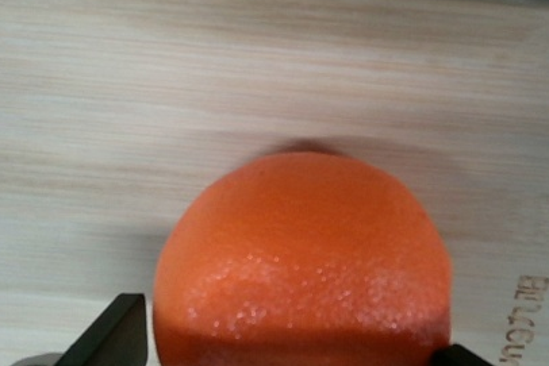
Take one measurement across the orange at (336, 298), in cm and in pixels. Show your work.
True size ~ 7.2 cm
Edges: (153, 298), (450, 298)
Size in the image = 450 - 153 = 297 px
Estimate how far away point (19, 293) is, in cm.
17.5
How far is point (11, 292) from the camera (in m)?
0.17
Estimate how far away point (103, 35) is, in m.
0.14
